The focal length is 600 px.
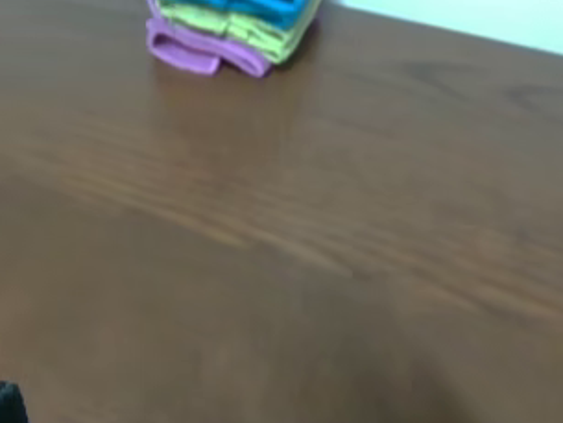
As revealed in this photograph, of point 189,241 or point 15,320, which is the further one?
point 189,241

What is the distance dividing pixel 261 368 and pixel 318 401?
32mm

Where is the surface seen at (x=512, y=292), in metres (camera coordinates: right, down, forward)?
(0.132, 0.046, 0.339)

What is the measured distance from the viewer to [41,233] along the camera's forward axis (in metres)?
0.340

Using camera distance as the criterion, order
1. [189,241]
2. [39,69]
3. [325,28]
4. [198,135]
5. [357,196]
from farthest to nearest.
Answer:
[325,28]
[39,69]
[198,135]
[357,196]
[189,241]

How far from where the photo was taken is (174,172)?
0.390m

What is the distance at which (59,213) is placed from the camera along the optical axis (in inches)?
13.93

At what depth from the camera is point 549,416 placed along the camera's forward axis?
283 mm

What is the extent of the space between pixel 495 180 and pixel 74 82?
318 mm

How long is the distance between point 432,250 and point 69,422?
0.714ft

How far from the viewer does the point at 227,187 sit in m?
0.384

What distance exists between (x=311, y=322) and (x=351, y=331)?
21 millimetres

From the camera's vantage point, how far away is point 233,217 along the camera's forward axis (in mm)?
364

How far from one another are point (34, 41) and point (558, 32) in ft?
1.590

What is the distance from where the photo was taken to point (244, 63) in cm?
47.7

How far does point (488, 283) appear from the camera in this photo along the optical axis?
0.343 metres

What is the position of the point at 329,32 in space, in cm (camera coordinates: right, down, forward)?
(4.5, -16.7, 55.6)

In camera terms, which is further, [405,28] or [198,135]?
[405,28]

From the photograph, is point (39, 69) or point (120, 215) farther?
point (39, 69)

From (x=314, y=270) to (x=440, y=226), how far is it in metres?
0.092

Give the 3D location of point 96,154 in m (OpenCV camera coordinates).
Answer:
(-0.121, -0.038, 0.397)

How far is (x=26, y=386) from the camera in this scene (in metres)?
0.272

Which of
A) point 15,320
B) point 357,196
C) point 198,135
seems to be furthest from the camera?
point 198,135
